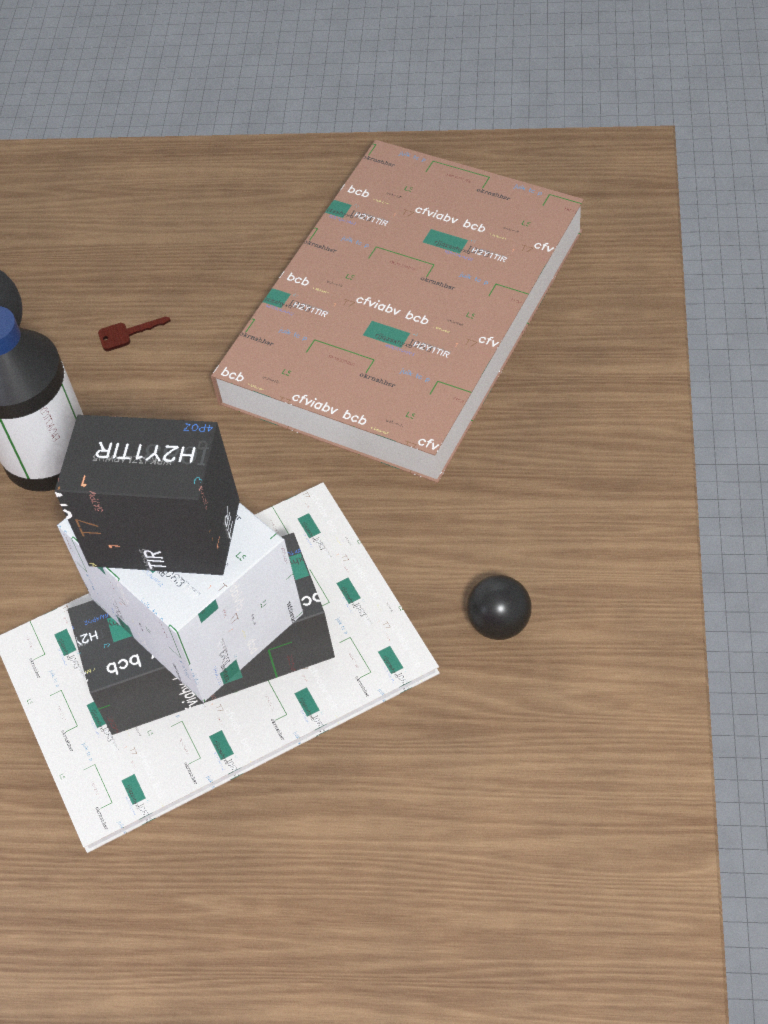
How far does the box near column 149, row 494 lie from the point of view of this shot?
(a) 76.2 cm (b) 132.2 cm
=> (a) 76.2 cm
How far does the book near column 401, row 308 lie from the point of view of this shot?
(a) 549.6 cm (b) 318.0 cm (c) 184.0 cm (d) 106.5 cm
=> (d) 106.5 cm
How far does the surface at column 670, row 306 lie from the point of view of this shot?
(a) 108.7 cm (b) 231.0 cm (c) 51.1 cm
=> (a) 108.7 cm
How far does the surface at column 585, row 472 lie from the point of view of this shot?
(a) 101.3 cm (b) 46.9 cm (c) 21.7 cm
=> (a) 101.3 cm
